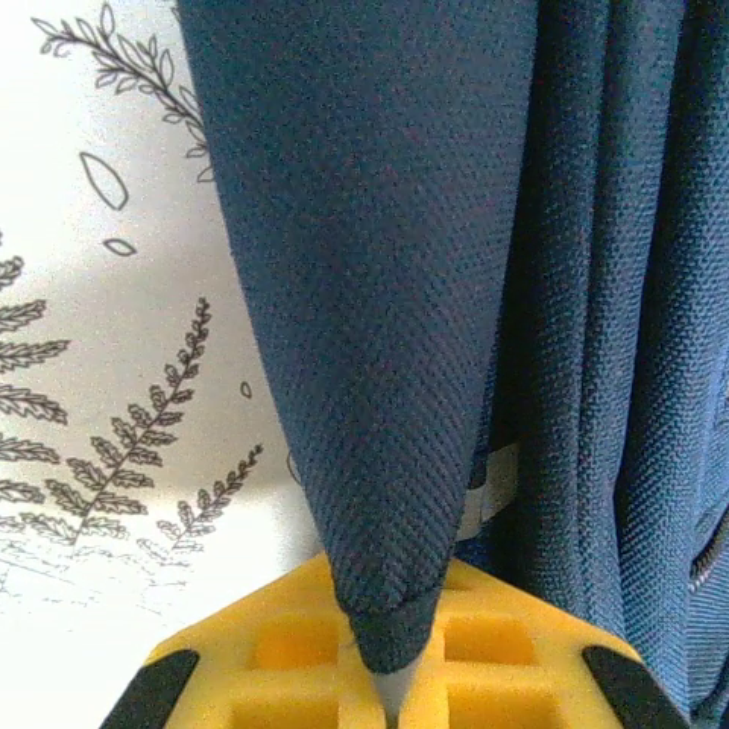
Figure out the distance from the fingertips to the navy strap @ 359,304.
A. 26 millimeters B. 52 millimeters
B

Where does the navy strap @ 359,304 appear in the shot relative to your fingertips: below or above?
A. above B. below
A

